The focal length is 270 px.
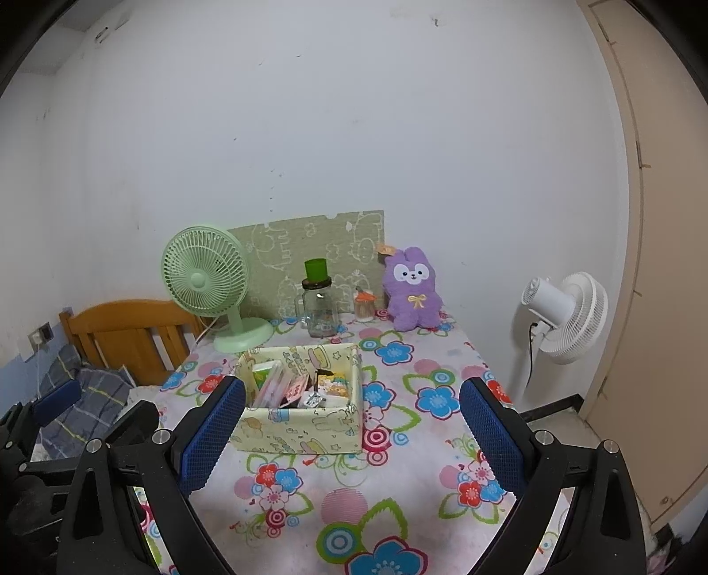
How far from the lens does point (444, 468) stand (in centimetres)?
29.6

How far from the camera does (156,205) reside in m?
0.647

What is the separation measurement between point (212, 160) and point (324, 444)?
0.743 metres

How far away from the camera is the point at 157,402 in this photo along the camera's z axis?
0.445m

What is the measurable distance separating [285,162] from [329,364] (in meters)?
0.526

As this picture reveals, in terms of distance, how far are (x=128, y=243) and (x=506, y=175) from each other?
122.6 cm

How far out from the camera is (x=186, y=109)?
539 mm

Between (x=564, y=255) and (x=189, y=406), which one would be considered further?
(x=564, y=255)

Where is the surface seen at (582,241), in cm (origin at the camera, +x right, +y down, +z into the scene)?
(84.3, -22.5, 71.1)

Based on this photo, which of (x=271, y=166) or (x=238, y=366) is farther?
(x=271, y=166)

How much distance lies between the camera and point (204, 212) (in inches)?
26.48

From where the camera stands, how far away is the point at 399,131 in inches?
23.89

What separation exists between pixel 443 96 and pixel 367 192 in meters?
0.368

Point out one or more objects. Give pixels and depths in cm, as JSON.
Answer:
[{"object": "white floor fan", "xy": [562, 316], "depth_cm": 60.3}]

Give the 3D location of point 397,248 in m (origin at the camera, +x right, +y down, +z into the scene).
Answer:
(0.125, -0.148, 0.730)

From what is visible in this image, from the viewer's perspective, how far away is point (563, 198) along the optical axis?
0.658 metres

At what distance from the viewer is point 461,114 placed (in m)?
0.579

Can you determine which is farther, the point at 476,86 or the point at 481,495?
the point at 476,86
